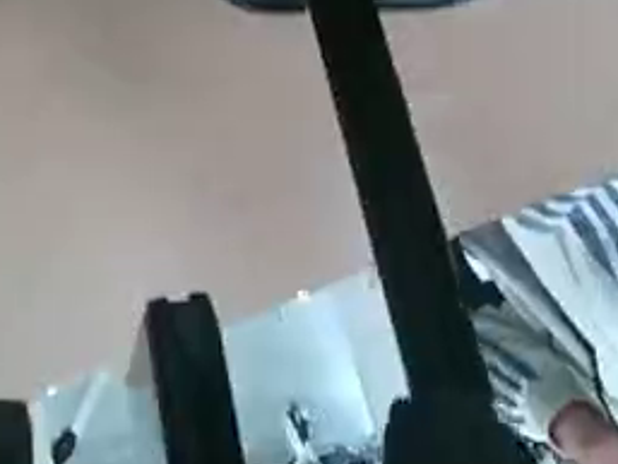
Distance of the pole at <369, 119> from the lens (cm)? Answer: 23.7 cm
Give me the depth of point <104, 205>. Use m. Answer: 0.465 m
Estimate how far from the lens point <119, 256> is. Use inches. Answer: 20.9 in
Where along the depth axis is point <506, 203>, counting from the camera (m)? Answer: 0.624 m
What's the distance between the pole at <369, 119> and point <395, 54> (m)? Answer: 0.175 m
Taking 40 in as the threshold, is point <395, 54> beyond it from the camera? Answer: No
